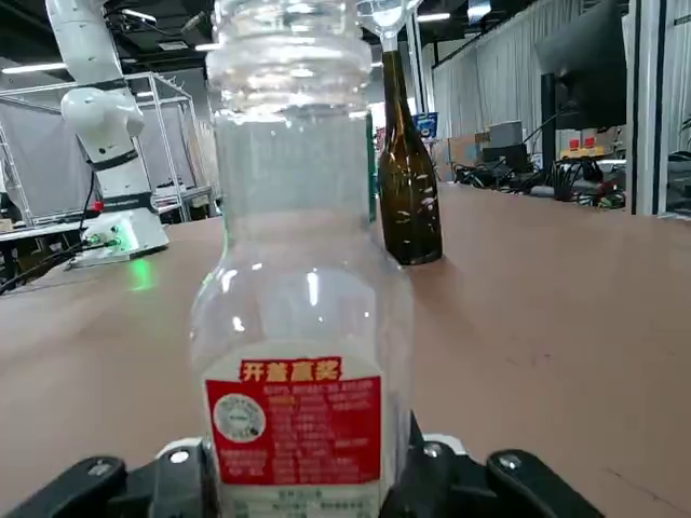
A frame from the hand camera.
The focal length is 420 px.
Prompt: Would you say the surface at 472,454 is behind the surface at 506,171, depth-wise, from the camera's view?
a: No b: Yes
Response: a

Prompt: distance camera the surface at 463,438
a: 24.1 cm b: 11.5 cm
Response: a

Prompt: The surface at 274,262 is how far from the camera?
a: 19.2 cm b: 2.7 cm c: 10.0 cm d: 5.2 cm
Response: c

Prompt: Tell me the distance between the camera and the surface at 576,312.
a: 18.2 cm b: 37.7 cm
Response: b

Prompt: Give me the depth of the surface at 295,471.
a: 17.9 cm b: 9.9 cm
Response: b

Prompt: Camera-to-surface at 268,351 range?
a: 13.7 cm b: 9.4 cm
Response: b

